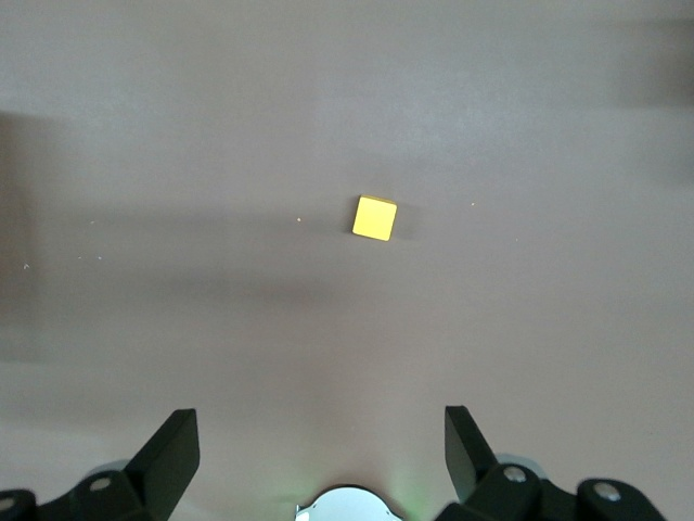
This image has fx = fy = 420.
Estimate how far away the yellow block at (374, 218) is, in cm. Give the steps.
Physical size ≈ 5.1 cm
Endpoints: (370, 236), (379, 198)
Size in the image = sqrt((379 - 370)^2 + (236 - 198)^2) = 39 px
Distance from the camera = focal length * physical size / size in the image = 420 * 5.1 / 39 = 54.9 cm
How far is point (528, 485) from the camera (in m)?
0.100
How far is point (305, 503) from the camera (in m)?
0.730
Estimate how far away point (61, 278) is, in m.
0.652
